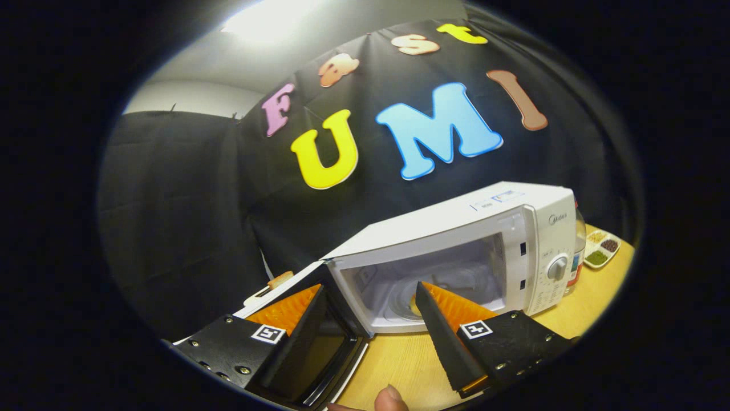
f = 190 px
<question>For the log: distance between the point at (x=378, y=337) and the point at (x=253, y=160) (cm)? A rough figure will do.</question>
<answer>105</answer>
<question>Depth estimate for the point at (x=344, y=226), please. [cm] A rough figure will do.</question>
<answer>68</answer>
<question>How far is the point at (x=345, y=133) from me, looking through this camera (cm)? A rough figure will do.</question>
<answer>63</answer>
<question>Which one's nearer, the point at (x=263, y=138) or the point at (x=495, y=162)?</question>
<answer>point at (x=495, y=162)</answer>
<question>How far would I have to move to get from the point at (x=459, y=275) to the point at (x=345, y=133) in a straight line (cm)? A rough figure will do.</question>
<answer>64</answer>
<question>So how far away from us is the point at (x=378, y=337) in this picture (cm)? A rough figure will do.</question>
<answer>31</answer>
